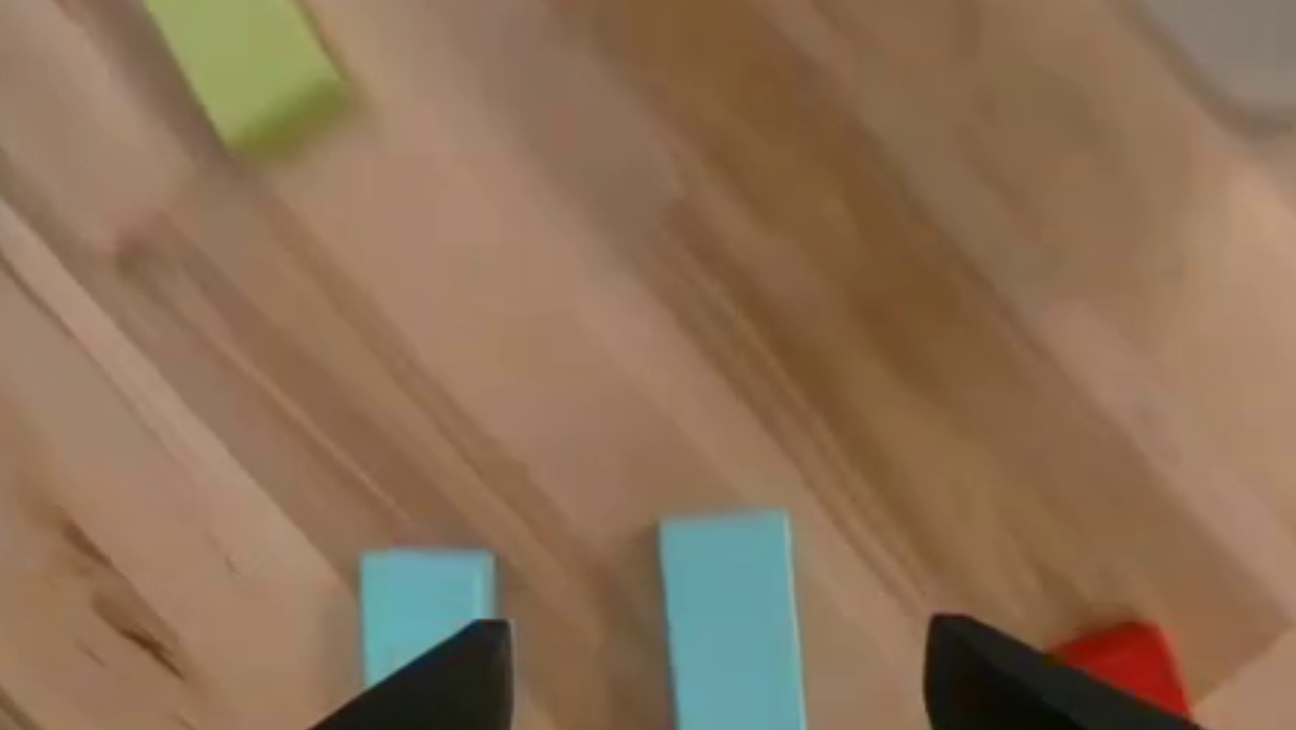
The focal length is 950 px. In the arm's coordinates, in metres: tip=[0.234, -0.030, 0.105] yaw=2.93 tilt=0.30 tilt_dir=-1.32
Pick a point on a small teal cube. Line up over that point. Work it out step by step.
Small teal cube: at (424, 608)
Going straight down, the gripper lands at: (750, 530)
Error right in the picture ≈ -0.076 m
Error up in the picture ≈ -0.019 m
Picture right, in the arm's axes = (cos(yaw), sin(yaw)) = (cos(2.93), sin(2.93)) = (-0.978, 0.210)
Picture up, in the arm's axes = (-sin(yaw), cos(yaw)) = (-0.210, -0.978)
Move = error right × picture right + error up × picture up = -0.076 × (-0.978, 0.210) + (-0.019) × (-0.210, -0.978) = (0.078, 0.003) m
New position = tip + move = (0.234, -0.030) + (0.078, 0.003) = (0.312, -0.027) m
Length of the move = √(0.078² + 0.003²) = 0.078 m
Lined up to begin with (within 0.02 m)? 0.078 ≥ 0.02, so no
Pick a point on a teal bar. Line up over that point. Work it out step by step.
Teal bar: at (737, 705)
Going straight down, the gripper lands at: (750, 530)
Error right in the picture ≈ -0.003 m
Error up in the picture ≈ -0.040 m
Picture right, in the arm's axes = (cos(yaw), sin(yaw)) = (cos(2.93), sin(2.93)) = (-0.978, 0.210)
Picture up, in the arm's axes = (-sin(yaw), cos(yaw)) = (-0.210, -0.978)
Move = error right × picture right + error up × picture up = -0.003 × (-0.978, 0.210) + (-0.040) × (-0.210, -0.978) = (0.011, 0.038) m
New position = tip + move = (0.234, -0.030) + (0.011, 0.038) = (0.245, 0.008) m
Length of the move = √(0.011² + 0.038²) = 0.040 m
Lined up to begin with (within 0.02 m)? 0.040 ≥ 0.02, so no
